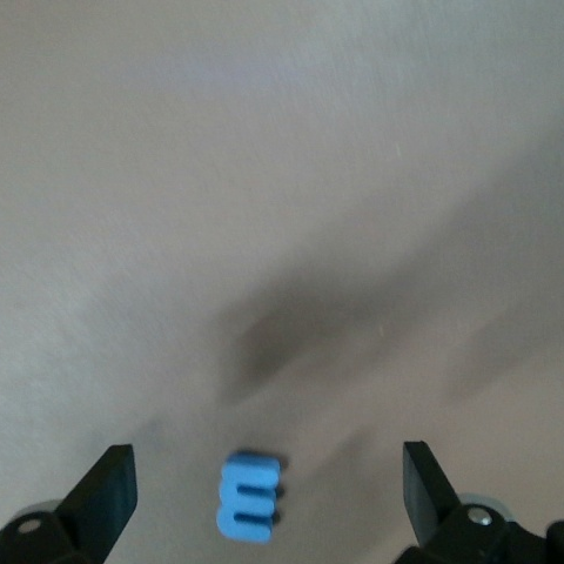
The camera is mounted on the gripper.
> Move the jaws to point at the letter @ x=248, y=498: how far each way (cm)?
Left by 1.1 cm and down by 3.3 cm.
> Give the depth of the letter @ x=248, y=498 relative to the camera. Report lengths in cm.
18.9 cm.
